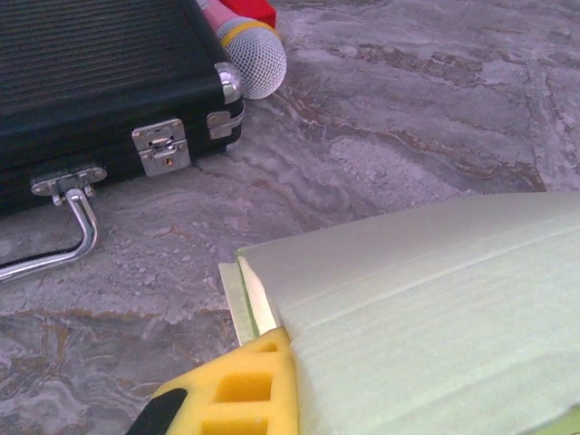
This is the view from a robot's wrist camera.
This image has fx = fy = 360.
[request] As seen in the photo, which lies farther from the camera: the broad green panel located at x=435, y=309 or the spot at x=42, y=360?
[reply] the spot at x=42, y=360
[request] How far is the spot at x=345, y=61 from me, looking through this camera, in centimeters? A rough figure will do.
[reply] 31 centimeters
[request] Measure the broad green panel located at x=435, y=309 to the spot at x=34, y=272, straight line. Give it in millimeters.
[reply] 201 millimeters
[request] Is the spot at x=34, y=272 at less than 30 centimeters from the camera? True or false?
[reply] true
